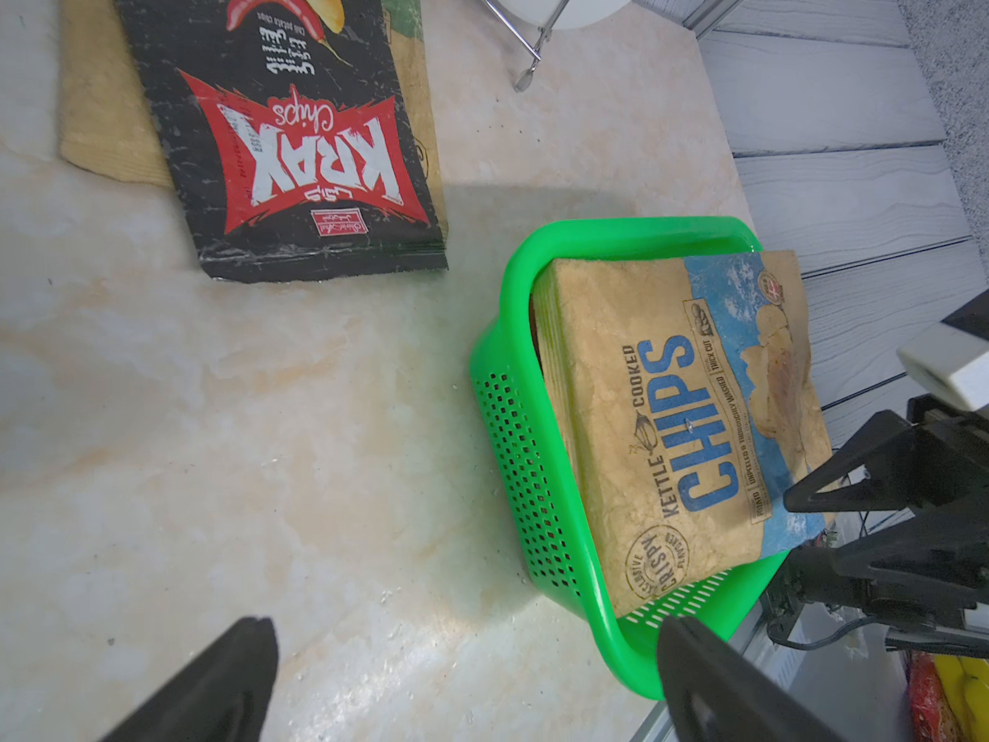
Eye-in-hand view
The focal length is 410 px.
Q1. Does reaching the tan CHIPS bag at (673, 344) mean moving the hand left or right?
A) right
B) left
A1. A

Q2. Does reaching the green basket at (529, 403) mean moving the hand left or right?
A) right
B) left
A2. A

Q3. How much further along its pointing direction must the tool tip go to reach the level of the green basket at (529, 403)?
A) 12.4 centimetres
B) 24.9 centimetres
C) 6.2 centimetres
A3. A

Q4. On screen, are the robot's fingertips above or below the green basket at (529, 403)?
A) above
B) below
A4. B

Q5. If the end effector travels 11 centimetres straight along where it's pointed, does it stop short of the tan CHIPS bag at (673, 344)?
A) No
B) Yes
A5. B

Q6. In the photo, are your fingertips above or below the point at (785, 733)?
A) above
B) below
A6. A

